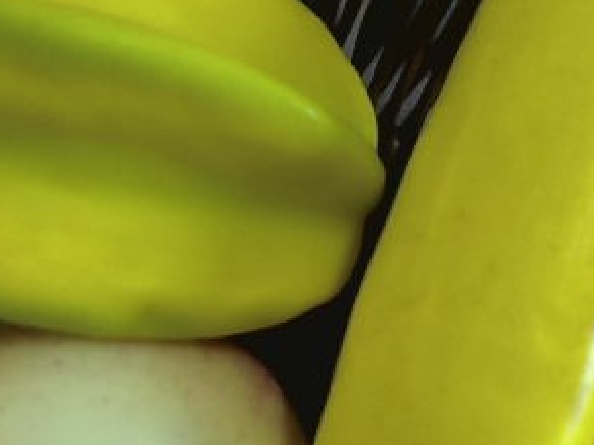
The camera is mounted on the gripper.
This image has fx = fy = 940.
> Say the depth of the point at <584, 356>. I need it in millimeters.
Depth: 120 millimeters.
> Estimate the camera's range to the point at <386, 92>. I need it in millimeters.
Roughly 203 millimeters from the viewpoint.
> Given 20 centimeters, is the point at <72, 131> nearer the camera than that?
Yes
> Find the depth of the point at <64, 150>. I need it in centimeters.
It's 14.3 centimeters away.
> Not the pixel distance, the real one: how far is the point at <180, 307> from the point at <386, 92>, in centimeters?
Best guess: 7.6 centimeters.
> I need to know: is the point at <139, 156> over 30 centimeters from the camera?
No
